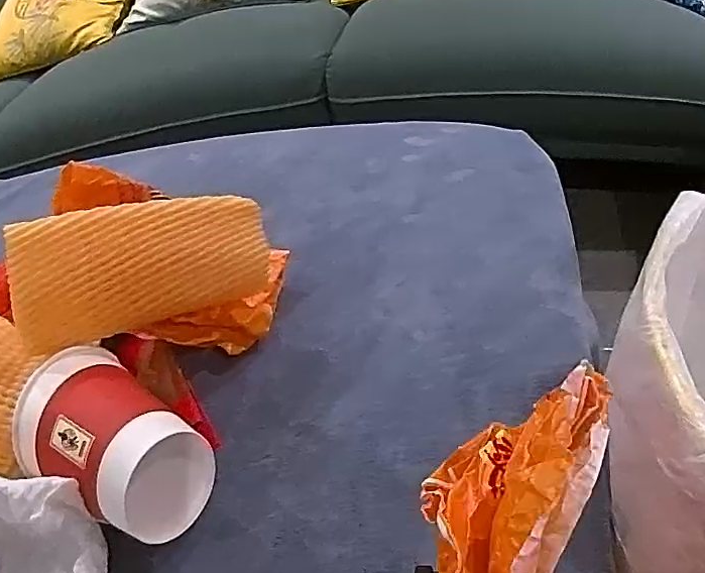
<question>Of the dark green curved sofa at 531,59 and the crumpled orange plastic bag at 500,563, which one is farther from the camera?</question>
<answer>The dark green curved sofa.</answer>
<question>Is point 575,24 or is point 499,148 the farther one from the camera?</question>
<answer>Point 575,24.</answer>
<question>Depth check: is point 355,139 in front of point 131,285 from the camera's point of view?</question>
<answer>No.</answer>
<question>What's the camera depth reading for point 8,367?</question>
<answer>10.9 inches.</answer>
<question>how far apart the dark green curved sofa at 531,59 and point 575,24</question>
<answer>4.3 inches.</answer>
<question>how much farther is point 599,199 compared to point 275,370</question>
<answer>34.1 inches.</answer>
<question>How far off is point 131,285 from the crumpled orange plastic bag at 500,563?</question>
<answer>9.3 inches.</answer>
